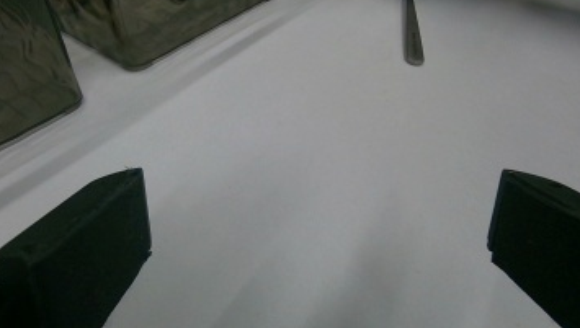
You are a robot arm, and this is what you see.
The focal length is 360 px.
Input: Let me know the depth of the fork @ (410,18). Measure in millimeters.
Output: approx. 295 mm
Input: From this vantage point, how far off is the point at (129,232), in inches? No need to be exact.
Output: approx. 3 in
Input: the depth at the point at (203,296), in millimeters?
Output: approx. 133 mm
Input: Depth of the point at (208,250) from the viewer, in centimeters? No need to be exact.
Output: approx. 14 cm
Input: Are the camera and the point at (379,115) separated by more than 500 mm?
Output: no
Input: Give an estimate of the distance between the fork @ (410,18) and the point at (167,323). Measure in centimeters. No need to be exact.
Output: approx. 29 cm
